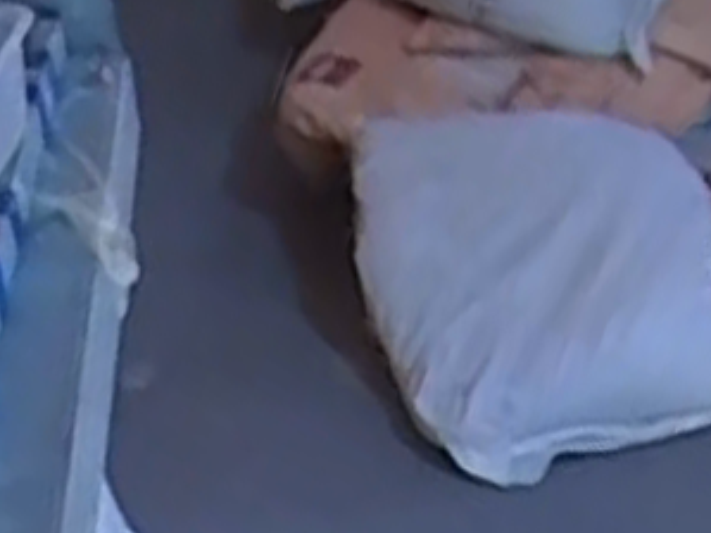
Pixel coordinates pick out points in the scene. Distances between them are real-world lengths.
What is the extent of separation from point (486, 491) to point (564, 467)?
0.090 m

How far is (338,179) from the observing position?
208.2 cm

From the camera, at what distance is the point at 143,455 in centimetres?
191.5

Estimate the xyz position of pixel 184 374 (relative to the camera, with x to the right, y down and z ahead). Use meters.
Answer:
(-0.180, 0.116, 1.875)

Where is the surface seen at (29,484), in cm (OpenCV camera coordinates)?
(-9.8, 6.6, 53.9)

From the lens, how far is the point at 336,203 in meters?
2.120

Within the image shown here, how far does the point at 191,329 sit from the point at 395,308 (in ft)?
0.711

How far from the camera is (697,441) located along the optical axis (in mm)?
1894

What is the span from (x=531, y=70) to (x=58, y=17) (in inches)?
54.81

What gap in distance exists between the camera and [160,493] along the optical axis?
1928mm

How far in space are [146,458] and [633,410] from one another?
53.3 centimetres

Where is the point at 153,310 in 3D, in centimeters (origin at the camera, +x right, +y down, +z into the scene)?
(-20.8, 4.7, 184.8)

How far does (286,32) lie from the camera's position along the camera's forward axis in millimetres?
2735

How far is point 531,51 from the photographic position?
2113mm

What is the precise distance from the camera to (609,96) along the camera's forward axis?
210.1cm

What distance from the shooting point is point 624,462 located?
6.123 feet
